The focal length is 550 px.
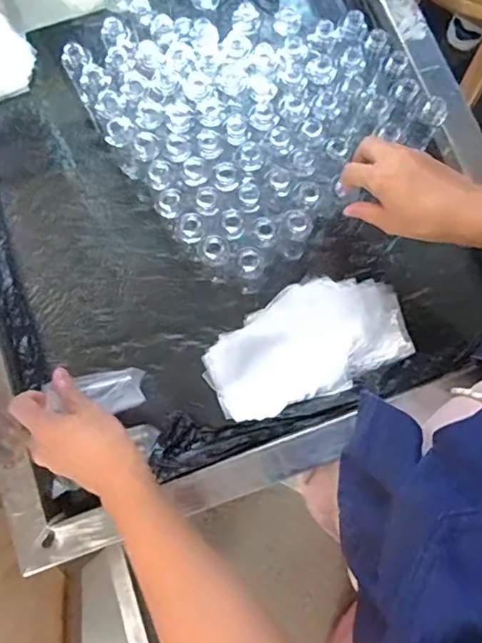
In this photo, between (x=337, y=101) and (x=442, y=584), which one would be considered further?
(x=337, y=101)

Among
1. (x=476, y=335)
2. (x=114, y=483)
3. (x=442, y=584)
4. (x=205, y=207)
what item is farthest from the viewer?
(x=476, y=335)

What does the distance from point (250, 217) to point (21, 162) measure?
0.306 m

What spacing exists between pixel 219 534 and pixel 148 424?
815 mm

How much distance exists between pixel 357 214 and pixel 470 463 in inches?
11.71

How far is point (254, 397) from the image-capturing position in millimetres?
584

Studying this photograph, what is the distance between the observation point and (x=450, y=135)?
594mm

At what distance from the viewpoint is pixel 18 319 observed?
599 mm

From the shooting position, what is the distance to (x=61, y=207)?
0.638m

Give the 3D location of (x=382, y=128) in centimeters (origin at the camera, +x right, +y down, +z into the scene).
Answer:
(14.7, -20.3, 56.3)

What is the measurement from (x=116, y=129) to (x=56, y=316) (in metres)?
0.217

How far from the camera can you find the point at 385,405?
438 millimetres

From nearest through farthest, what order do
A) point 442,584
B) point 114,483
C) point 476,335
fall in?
point 442,584
point 114,483
point 476,335

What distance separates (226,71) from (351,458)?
16.26 inches

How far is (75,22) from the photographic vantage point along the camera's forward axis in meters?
0.688

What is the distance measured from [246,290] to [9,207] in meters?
0.295

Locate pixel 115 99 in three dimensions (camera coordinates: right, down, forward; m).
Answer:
(-0.133, -0.236, 0.562)

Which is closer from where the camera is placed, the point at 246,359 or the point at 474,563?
the point at 474,563

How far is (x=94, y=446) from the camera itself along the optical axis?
1.545ft

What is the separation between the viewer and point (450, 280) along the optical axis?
0.627 metres

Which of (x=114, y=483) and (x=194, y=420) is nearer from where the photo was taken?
(x=114, y=483)

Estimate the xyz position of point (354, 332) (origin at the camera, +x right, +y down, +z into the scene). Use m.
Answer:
(0.123, 0.011, 0.599)

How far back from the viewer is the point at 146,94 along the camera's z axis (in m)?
0.568
